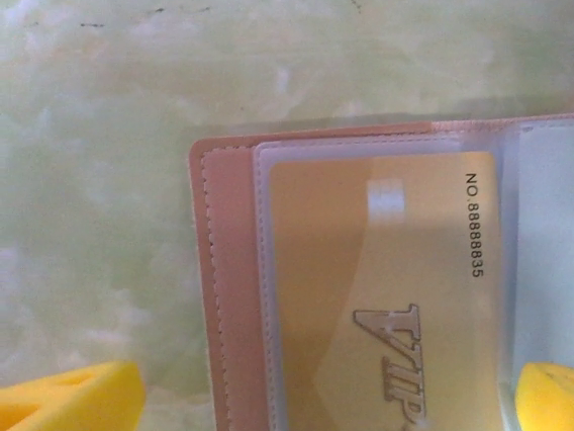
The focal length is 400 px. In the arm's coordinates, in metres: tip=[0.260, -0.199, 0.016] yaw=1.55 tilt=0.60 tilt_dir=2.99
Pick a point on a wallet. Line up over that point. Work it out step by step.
Wallet: pixel (356, 246)
Spot straight below the gripper: (327, 357)
Offset right in the picture ~ 0.005 m
Offset up in the picture ~ 0.027 m
Picture right, in the arm's axes = (cos(yaw), sin(yaw)) = (cos(1.55), sin(1.55)) = (0.021, 1.000)
Picture up, in the arm's axes = (-sin(yaw), cos(yaw)) = (-1.000, 0.021)
Move = offset right * picture right + offset up * picture up = 0.005 * (0.021, 1.000) + 0.027 * (-1.000, 0.021) = (-0.027, 0.006) m
Goal = tip + move = (0.260, -0.199) + (-0.027, 0.006) = (0.233, -0.193) m
Length of the move = sqrt((-0.027)**2 + 0.006**2) = 0.028 m
Lined up already (within 0.02 m)? 0.028 >= 0.02, so no
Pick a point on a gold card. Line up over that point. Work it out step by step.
Gold card: pixel (387, 241)
Spot straight below the gripper: (327, 357)
Offset right in the picture ~ 0.013 m
Offset up in the picture ~ 0.028 m
Picture right, in the arm's axes = (cos(yaw), sin(yaw)) = (cos(1.55), sin(1.55)) = (0.021, 1.000)
Picture up, in the arm's axes = (-sin(yaw), cos(yaw)) = (-1.000, 0.021)
Move = offset right * picture right + offset up * picture up = 0.013 * (0.021, 1.000) + 0.028 * (-1.000, 0.021) = (-0.028, 0.014) m
Goal = tip + move = (0.260, -0.199) + (-0.028, 0.014) = (0.232, -0.185) m
Length of the move = sqrt((-0.028)**2 + 0.014**2) = 0.031 m
Lined up already (within 0.02 m)? 0.031 >= 0.02, so no
